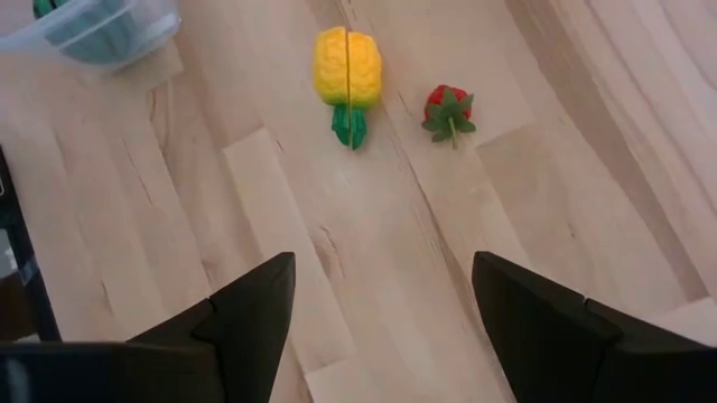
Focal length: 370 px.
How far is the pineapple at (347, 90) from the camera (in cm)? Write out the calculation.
Actual size ≈ 7.5 cm
Opposite edges: (347, 33), (347, 146)
Size in pixels = 146 − 33 = 113 px
Depth = focal length × actual size ÷ size in pixels = 370 × 7.5 ÷ 113 = 24.6 cm
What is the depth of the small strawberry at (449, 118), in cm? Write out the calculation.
Actual size ≈ 3.5 cm
Opposite edges: (443, 139), (460, 89)
Size in pixels = √((460 − 443)² + (139 − 89)²) = 53 px
Depth = focal length × actual size ÷ size in pixels = 370 × 3.5 ÷ 53 = 24.4 cm
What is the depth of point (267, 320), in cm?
8.0
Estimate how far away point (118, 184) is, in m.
0.311
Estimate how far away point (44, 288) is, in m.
0.316
